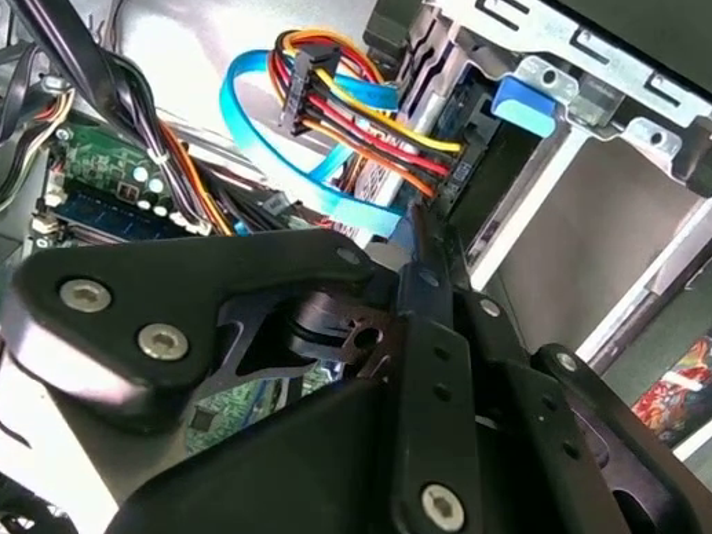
- farther target (the spot at pixel <462, 282>, the spot at pixel <632, 496>): The spot at pixel <462, 282>
- the spot at pixel <595, 280> ↔ the spot at pixel <462, 282> distance: 0.111 m
- depth of the spot at pixel <708, 14>: 0.115 m
- the spot at pixel <595, 280> or the spot at pixel <451, 442> in front: The spot at pixel <451, 442>
- true distance the spot at pixel <484, 24> to the spot at pixel <697, 0>: 0.046 m
- straight-line distance the spot at pixel <708, 14> to the spot at pixel <632, 496>: 0.103 m
- measured depth of the spot at pixel <484, 24>: 0.122 m
- range to the spot at pixel <697, 0>: 0.114 m
